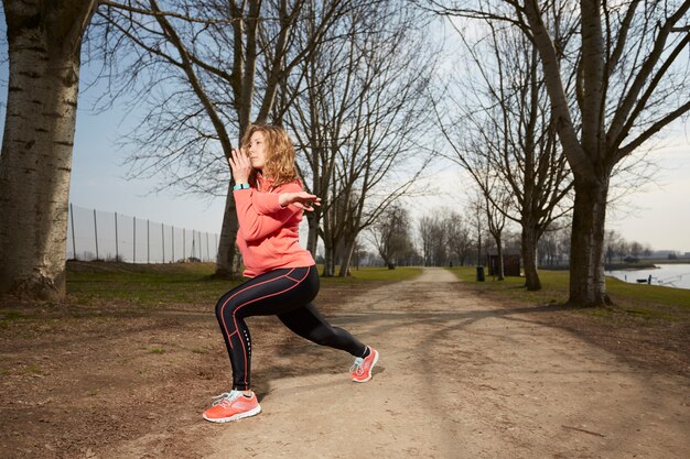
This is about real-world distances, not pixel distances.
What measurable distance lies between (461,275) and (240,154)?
4131cm

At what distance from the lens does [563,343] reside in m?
6.36

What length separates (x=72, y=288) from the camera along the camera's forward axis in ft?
32.1

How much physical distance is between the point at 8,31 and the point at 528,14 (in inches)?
390

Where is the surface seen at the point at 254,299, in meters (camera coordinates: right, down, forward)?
(-0.64, 0.49, 3.30)

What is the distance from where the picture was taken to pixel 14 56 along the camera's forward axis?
6824 mm

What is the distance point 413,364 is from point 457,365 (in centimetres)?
46

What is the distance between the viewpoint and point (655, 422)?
11.0 feet

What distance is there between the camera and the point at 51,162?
22.6 ft

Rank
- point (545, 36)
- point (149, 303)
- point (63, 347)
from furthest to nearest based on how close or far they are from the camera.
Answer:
point (545, 36) → point (149, 303) → point (63, 347)

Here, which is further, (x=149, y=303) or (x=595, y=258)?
(x=595, y=258)

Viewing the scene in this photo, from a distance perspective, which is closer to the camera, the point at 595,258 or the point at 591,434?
the point at 591,434

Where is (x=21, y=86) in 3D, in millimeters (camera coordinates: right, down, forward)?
(-4649, -2059, 6777)

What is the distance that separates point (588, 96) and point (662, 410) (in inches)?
345

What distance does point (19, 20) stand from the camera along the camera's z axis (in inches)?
270

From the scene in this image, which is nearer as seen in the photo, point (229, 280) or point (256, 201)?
point (256, 201)

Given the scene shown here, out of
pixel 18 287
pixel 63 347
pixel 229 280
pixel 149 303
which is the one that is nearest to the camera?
pixel 63 347

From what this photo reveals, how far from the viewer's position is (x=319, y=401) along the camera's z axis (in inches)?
141

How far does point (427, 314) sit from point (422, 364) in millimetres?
4789

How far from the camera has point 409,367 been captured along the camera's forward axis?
4711mm

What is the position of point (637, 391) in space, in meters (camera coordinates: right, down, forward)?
(2.58, 1.43, 4.15)

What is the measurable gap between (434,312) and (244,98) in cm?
923

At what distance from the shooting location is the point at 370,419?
3152mm
